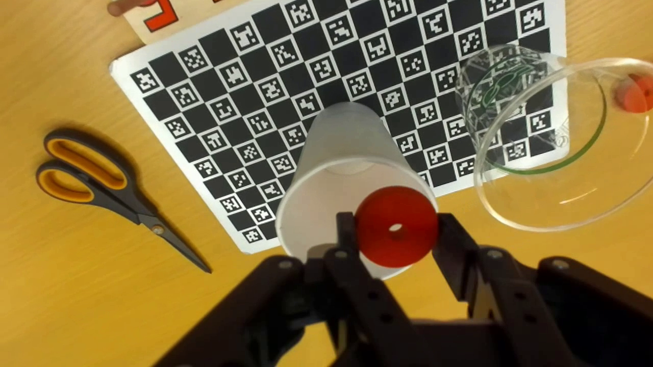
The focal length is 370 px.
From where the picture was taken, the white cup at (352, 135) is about 20.1 centimetres away.
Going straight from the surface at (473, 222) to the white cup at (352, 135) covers 23.3 centimetres.
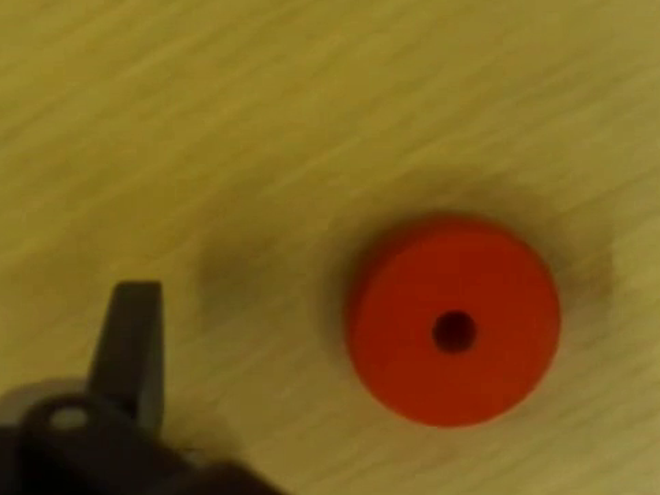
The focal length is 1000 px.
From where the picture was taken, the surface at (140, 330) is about 13.7 centimetres away.
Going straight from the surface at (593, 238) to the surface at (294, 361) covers 5.7 centimetres.
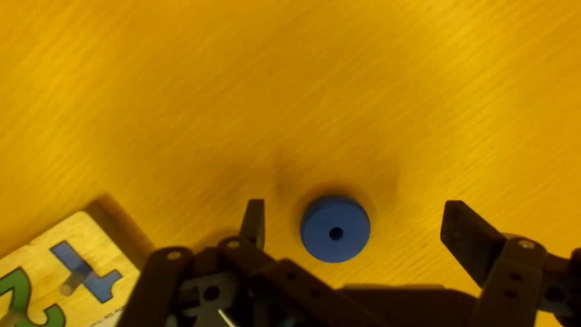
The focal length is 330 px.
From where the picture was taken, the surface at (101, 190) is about 17.1 centimetres away.
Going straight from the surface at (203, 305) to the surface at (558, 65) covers 20.3 centimetres.
